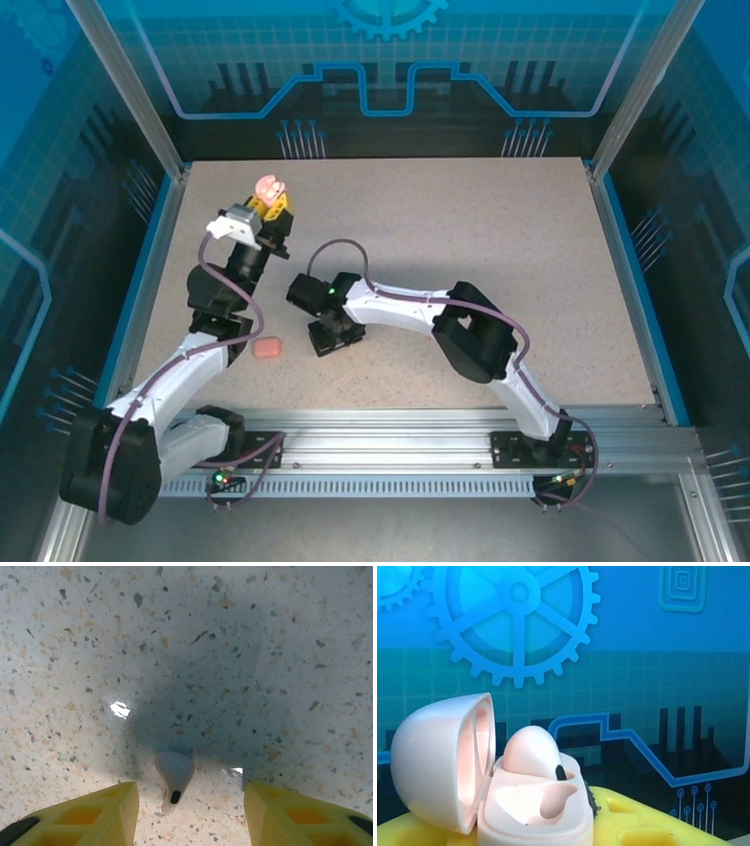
### Which one is deeper in the image, the open case @ (x=535, y=838) or the pale seated earbud @ (x=535, y=765)?
The pale seated earbud

### Please report the distance between the lens and pixel (x=726, y=747). In cm, please.
Approx. 81.6 centimeters

### Relative to the camera, is pixel (x=587, y=608) nearer than pixel (x=720, y=600)?
Yes

### Please tell me the depth of pixel (x=632, y=671) as seen from the camera. In cm, please.
Approx. 67.7 centimeters

